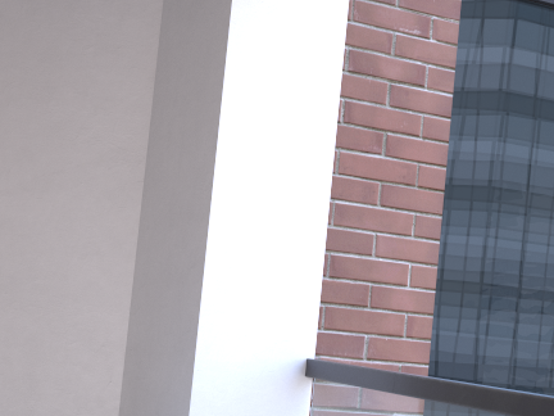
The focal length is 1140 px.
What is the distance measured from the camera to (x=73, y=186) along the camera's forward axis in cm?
362

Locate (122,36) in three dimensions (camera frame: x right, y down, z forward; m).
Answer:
(-0.49, -0.54, 3.63)

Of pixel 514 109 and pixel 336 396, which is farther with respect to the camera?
pixel 514 109

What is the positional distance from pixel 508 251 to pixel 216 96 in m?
1.25

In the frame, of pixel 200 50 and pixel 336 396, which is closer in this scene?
pixel 336 396

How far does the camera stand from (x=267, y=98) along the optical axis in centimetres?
309

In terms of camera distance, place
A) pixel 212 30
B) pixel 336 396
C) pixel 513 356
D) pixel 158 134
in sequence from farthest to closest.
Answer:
pixel 513 356, pixel 158 134, pixel 212 30, pixel 336 396

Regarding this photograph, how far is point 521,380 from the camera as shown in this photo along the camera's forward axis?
3.78m

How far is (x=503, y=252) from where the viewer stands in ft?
12.4

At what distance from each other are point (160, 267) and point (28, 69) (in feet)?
2.96

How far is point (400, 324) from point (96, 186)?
3.50 feet

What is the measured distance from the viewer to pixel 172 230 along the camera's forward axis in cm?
325

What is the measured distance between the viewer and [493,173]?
377 centimetres

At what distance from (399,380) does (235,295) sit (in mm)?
563

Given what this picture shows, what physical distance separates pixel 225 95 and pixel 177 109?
34 cm

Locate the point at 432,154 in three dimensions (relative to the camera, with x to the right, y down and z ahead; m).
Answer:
(0.45, -0.15, 3.31)

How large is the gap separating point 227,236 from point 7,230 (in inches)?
39.5

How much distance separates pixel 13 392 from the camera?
360 cm

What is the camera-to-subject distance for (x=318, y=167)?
3.14 metres

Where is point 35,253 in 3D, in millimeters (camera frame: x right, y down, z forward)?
(-776, 146, 3640)

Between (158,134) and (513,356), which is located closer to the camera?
(158,134)

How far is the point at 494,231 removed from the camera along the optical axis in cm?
376

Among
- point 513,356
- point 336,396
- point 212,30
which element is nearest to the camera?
point 336,396
